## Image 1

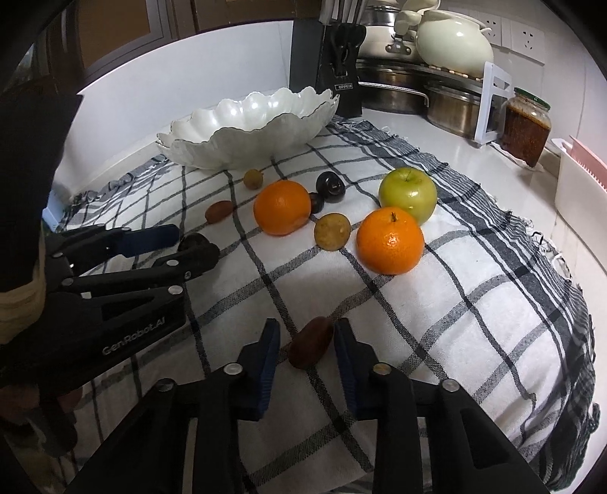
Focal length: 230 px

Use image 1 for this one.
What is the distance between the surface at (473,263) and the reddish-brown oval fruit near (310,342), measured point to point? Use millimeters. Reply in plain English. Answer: distance from the surface at (473,263) to the reddish-brown oval fruit near (310,342) is roughly 139 millimetres
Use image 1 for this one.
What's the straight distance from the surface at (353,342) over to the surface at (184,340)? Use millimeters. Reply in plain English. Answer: As the crow flies, the surface at (353,342) to the surface at (184,340) is 112 millimetres.
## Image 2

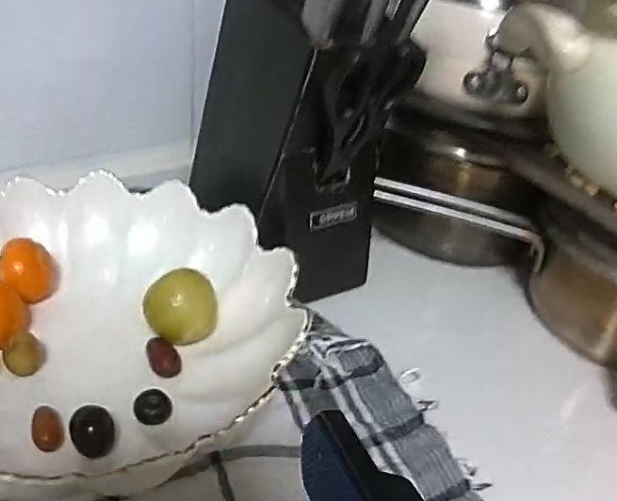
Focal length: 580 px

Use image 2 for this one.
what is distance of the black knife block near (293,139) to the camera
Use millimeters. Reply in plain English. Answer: Seen from the camera, the black knife block near (293,139) lies at a depth of 368 millimetres.
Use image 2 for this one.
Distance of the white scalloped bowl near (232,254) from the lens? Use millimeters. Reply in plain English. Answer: The camera depth at the white scalloped bowl near (232,254) is 396 millimetres.
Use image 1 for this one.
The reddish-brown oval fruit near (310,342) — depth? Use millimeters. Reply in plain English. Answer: The camera is separated from the reddish-brown oval fruit near (310,342) by 115 millimetres.
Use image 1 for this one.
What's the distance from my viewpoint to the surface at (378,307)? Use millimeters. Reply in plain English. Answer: The camera depth at the surface at (378,307) is 139 millimetres.
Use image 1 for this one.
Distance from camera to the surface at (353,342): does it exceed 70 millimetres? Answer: yes
